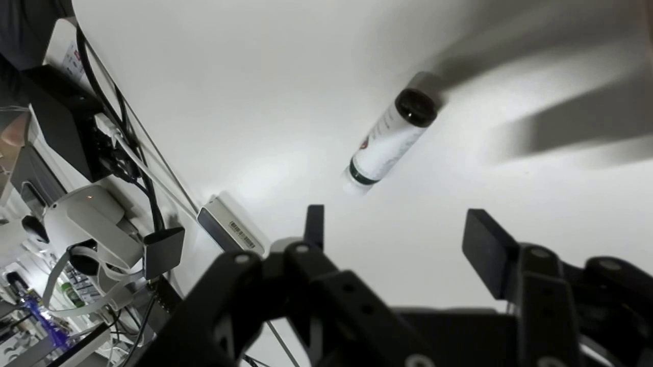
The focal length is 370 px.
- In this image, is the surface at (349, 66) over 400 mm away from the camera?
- no
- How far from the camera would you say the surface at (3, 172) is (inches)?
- 30.1 in
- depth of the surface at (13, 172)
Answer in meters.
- 0.781 m
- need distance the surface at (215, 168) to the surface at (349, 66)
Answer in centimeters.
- 20.2 cm
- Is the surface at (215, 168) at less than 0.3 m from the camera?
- no
